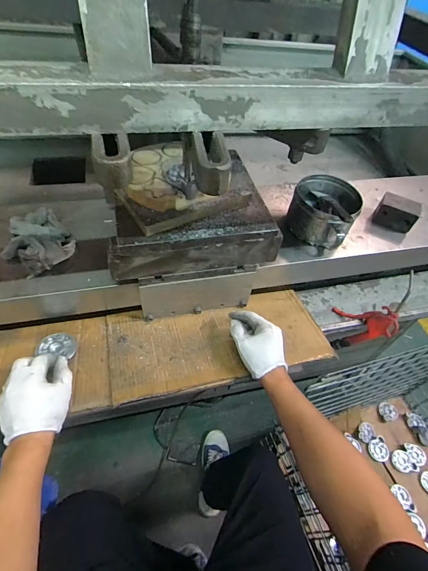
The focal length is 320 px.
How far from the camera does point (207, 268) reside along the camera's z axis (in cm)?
54.7

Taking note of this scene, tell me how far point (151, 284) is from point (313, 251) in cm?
34.5

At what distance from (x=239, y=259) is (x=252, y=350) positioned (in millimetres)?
159

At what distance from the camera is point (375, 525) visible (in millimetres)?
349

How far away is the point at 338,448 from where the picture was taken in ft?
1.353

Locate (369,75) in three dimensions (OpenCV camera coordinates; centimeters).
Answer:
(15.6, -21.0, 31.6)

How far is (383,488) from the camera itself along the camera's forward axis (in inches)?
14.52

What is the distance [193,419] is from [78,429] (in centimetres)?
42.8

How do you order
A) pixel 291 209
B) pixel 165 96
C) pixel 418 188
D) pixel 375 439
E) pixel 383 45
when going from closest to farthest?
pixel 165 96
pixel 383 45
pixel 291 209
pixel 418 188
pixel 375 439

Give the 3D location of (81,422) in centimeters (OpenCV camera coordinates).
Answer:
(-47.5, 49.3, 113.3)

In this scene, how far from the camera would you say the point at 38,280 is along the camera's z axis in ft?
1.741

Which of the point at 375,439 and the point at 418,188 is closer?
the point at 418,188

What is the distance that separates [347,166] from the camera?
1.095 metres

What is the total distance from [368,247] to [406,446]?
2.899 ft

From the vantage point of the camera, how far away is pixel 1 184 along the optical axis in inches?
34.56

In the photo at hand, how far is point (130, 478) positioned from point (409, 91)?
1271 millimetres

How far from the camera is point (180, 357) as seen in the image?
553mm

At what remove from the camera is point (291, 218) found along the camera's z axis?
66.4cm

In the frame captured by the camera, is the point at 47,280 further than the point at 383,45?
Yes

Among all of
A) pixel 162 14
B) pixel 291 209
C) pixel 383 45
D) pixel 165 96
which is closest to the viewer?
pixel 165 96

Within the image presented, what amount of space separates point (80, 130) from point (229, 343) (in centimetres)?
42.4

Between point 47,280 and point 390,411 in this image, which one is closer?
point 47,280

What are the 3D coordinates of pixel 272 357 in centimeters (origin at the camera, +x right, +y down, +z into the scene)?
(9.5, 11.6, 51.1)
